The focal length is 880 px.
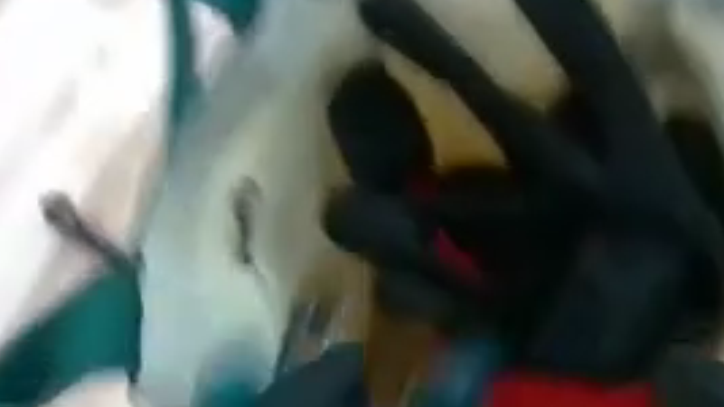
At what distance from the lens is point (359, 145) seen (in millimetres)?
147

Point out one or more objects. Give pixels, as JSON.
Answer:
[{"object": "red-and-black glove", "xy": [565, 248]}]

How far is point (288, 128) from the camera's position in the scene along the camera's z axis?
0.142 meters

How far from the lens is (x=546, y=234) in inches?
5.58

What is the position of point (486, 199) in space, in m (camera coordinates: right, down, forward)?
(0.021, -0.001, 0.146)

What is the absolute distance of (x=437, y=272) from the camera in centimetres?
14.4

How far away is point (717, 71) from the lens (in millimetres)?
135

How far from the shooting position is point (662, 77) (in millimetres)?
139

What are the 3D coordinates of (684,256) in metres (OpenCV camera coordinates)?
(0.050, 0.008, 0.131)

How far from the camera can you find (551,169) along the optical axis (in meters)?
0.139

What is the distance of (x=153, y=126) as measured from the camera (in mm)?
396
